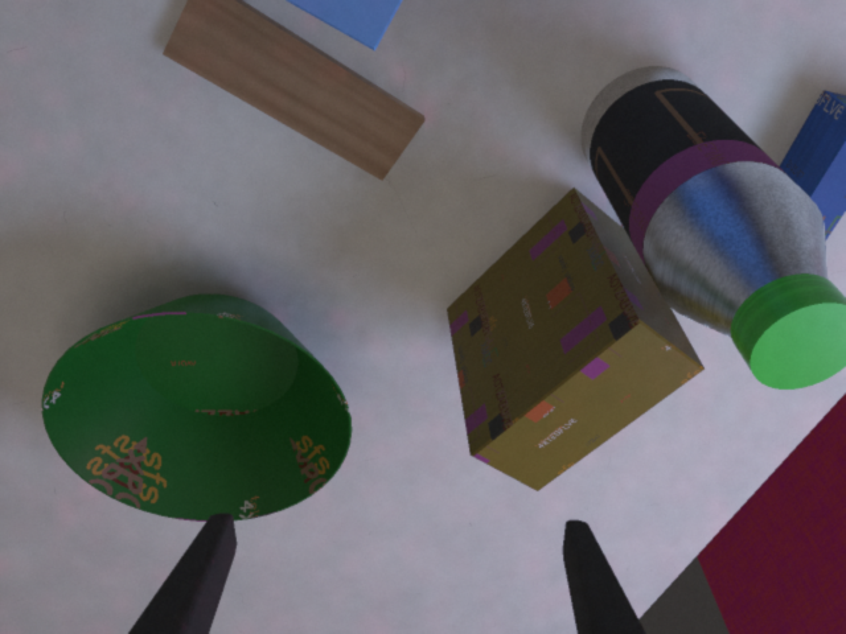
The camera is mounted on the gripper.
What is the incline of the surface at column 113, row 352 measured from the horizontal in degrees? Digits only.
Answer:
61
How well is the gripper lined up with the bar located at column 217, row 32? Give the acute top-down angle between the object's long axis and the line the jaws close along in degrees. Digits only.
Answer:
35
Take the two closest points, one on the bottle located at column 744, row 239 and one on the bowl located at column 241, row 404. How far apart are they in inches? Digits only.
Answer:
5
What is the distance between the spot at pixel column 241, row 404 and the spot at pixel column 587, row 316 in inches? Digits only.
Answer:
8
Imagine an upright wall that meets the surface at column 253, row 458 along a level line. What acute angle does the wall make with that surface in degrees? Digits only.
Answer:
29
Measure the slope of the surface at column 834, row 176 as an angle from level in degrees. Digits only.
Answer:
0
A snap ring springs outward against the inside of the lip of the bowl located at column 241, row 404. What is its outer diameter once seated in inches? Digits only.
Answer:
5
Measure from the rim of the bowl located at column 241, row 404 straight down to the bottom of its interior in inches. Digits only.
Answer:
2
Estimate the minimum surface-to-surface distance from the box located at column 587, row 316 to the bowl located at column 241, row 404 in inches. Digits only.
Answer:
2
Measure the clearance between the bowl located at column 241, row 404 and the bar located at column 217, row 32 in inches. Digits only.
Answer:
3
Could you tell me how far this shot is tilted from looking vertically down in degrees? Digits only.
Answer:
38
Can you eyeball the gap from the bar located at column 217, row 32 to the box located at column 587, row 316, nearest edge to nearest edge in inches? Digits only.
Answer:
3
